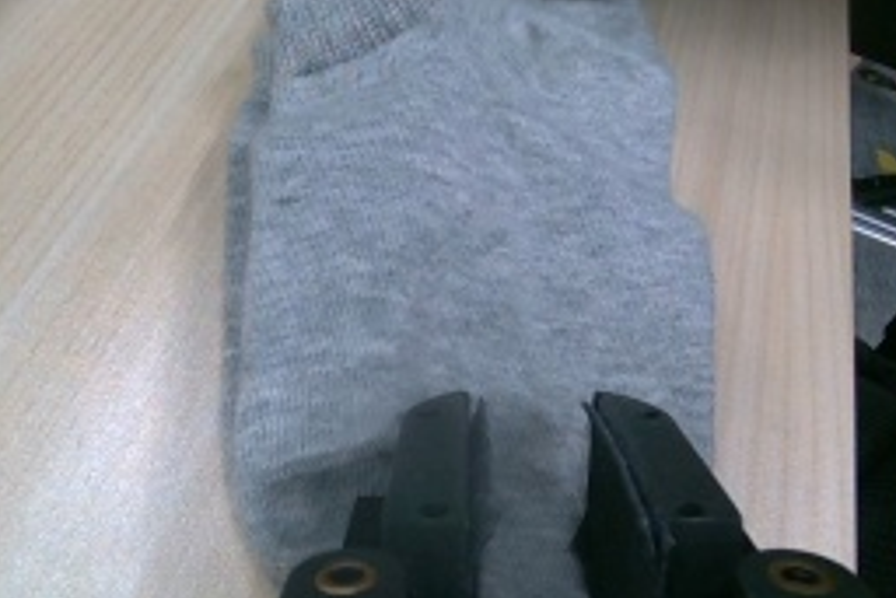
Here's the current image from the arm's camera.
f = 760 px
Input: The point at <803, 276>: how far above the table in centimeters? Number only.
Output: 0.0
